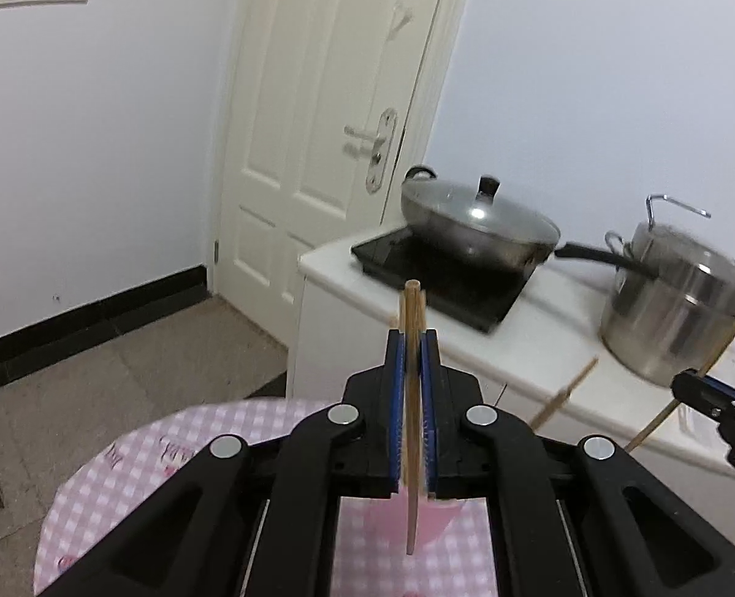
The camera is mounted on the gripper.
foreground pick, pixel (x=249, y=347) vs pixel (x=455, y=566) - Pixel (x=455, y=566).
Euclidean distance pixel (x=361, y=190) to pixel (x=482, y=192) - 525 millimetres.
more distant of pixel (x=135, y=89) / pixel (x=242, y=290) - Pixel (x=242, y=290).
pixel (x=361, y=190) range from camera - 1118 millimetres.
